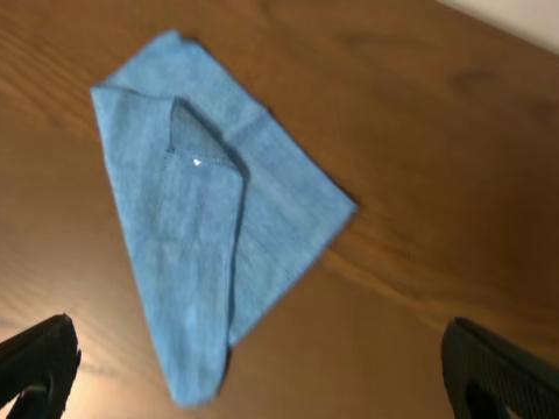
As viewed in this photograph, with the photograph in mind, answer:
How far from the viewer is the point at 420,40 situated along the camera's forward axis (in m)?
0.440

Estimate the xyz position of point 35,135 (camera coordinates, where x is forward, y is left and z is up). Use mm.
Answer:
(382, 259, 79)

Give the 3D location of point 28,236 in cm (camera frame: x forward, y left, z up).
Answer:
(36.1, 25.2, -2.7)

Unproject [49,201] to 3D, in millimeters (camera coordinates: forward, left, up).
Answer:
(369, 235, 8)

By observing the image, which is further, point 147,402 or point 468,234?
point 468,234

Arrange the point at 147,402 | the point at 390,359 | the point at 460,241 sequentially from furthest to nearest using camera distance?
the point at 460,241
the point at 390,359
the point at 147,402

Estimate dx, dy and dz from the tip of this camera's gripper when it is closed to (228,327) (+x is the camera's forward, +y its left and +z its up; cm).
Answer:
(26.0, 4.2, -7.7)

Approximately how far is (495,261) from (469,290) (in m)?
0.041

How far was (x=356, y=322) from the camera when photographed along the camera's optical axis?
0.370m

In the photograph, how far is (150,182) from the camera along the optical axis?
0.375 metres

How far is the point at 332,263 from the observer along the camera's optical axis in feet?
1.246

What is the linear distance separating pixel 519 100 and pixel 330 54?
0.216 metres

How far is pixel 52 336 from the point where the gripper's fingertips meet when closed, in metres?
0.047

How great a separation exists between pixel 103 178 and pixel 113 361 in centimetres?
18.0

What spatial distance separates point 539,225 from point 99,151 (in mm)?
464

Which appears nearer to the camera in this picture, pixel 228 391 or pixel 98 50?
pixel 228 391

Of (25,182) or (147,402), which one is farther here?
(25,182)

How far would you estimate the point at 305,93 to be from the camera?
1.361 ft

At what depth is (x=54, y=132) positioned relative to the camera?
15.12 inches

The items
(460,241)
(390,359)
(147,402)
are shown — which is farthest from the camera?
(460,241)

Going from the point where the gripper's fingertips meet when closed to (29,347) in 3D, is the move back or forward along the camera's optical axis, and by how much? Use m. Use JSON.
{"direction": "back", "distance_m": 0.022}

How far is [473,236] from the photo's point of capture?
1.303 ft

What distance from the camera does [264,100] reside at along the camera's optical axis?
1.344 feet

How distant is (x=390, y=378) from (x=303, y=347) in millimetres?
87

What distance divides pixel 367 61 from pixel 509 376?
1.350 feet

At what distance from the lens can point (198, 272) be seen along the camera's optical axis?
0.362 m

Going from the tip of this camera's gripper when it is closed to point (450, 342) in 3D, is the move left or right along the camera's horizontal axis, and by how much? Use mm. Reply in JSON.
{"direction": "right", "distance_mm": 47}
